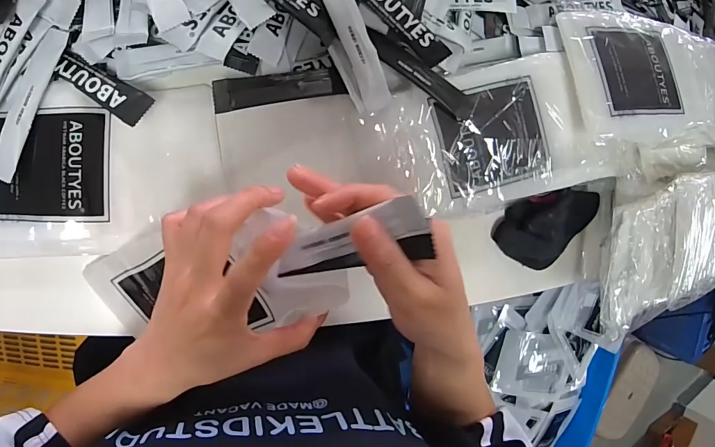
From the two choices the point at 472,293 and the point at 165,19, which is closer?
the point at 165,19

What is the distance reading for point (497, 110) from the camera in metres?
0.346

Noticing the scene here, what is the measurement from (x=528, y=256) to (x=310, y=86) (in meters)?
0.269

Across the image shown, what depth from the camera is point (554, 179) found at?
362mm

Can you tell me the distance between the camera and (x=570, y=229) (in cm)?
42.3

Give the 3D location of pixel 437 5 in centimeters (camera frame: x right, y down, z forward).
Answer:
(7.4, -17.6, 31.8)

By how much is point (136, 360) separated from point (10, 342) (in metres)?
1.023

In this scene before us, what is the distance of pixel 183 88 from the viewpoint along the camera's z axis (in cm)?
29.5

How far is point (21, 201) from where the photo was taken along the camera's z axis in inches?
9.69

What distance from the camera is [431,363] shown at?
294 mm

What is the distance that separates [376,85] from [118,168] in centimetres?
20.6

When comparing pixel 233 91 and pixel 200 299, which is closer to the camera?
pixel 200 299

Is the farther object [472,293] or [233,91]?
[472,293]

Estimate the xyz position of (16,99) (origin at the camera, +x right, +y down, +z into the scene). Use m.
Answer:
(-0.241, -0.088, 0.225)

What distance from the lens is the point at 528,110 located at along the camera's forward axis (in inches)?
13.83

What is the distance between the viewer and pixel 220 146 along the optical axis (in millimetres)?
319

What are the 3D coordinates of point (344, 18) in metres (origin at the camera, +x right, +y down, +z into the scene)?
(-0.004, -0.147, 0.286)

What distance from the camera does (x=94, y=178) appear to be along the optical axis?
265 mm

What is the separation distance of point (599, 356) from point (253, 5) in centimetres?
82.4

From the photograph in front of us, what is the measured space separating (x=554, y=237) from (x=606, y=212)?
0.286 ft

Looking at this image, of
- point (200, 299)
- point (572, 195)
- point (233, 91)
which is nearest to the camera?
point (200, 299)

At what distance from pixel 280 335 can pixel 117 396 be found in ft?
0.403

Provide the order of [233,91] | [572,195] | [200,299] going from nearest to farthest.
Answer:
[200,299], [233,91], [572,195]
